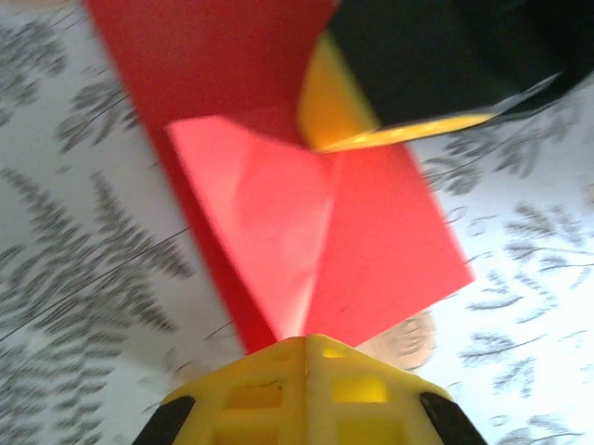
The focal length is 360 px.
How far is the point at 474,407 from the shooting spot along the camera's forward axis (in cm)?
13.8

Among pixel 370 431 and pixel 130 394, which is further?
pixel 130 394

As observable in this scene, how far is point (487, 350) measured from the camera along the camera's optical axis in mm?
143

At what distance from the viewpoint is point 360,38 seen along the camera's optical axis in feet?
0.34

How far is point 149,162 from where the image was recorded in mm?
131

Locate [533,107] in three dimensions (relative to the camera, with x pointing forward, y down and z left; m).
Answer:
(0.111, -0.036, -0.073)

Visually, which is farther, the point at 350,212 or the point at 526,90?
the point at 350,212

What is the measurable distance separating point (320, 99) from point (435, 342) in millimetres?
101

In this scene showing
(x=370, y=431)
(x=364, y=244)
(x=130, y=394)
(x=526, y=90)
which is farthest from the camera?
(x=364, y=244)

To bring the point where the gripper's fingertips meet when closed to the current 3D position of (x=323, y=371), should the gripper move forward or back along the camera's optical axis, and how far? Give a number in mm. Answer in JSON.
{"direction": "back", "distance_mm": 22}

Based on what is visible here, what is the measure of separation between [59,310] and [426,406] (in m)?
0.11

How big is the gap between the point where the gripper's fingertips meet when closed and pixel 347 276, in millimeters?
49

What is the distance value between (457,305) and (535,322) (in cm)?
3.7

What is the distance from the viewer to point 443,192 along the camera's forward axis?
153mm

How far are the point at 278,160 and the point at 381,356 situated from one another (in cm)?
8.3

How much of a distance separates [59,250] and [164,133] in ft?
0.18

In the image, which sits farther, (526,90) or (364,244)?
(364,244)

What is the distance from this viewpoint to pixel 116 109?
132 millimetres

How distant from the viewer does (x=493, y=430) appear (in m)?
0.14

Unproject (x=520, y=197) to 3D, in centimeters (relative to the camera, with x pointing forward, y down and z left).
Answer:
(16.1, -1.1, -9.9)

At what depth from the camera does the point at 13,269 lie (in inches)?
4.56

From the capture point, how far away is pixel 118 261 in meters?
0.12

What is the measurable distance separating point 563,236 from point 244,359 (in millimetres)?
157

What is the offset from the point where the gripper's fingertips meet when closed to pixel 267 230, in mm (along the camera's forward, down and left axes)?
(41, -32, 14)

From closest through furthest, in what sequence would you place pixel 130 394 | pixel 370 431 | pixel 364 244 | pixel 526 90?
1. pixel 370 431
2. pixel 526 90
3. pixel 130 394
4. pixel 364 244

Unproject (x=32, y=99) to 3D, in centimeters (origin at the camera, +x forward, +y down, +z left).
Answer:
(12.7, -4.4, 9.5)

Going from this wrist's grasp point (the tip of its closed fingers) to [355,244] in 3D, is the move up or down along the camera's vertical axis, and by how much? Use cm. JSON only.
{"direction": "up", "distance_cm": 2.6}
